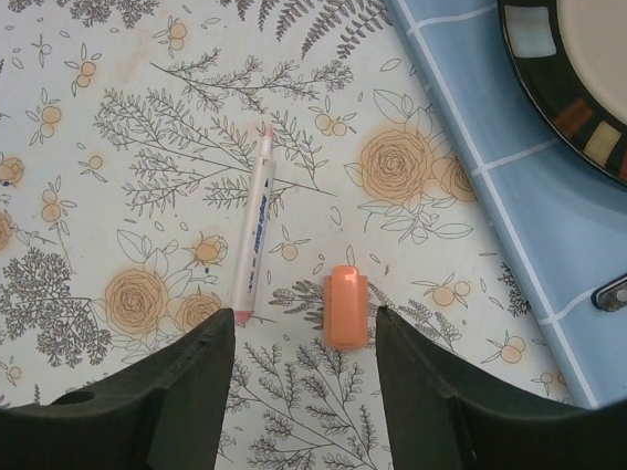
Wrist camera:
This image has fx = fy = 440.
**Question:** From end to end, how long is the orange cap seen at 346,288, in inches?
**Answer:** Approx. 1.7 in

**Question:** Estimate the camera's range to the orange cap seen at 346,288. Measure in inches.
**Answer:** Approx. 9.0 in

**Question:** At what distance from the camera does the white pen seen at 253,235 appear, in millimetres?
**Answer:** Approx. 241 mm

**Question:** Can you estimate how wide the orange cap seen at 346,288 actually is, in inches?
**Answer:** Approx. 0.9 in

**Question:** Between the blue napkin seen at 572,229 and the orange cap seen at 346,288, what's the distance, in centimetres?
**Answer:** Approx. 12.4 cm

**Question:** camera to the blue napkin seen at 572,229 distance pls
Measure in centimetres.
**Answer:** Approx. 22.9 cm

